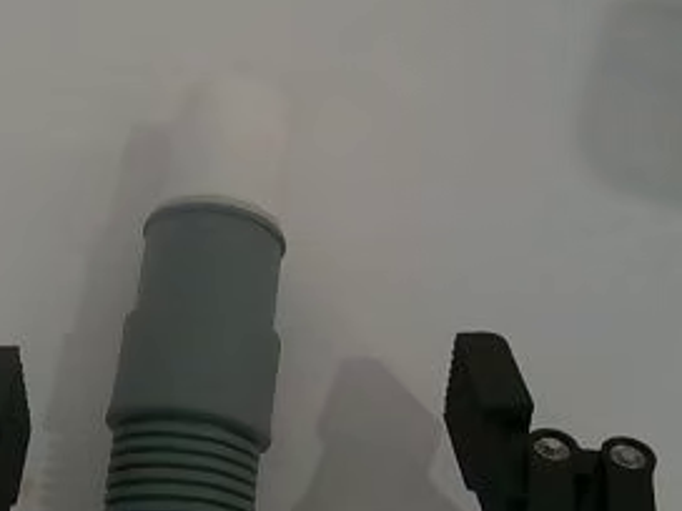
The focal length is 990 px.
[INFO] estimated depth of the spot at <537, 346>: 7.9 in
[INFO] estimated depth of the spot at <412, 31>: 9.0 in
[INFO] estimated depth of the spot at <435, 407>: 7.6 in
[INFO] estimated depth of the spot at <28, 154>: 8.1 in
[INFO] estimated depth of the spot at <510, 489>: 5.9 in
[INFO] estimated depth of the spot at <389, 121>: 8.5 in
